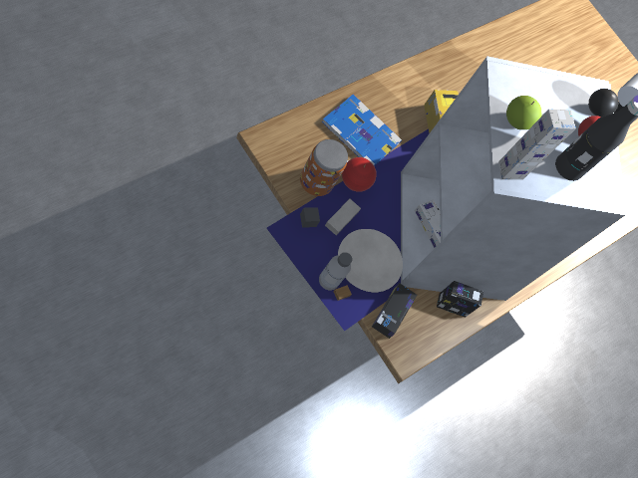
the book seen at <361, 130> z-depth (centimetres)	209
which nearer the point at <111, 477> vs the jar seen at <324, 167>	jar seen at <324, 167>
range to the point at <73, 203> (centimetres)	264
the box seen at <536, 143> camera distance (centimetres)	142
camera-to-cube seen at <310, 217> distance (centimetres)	194
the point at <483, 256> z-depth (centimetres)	179
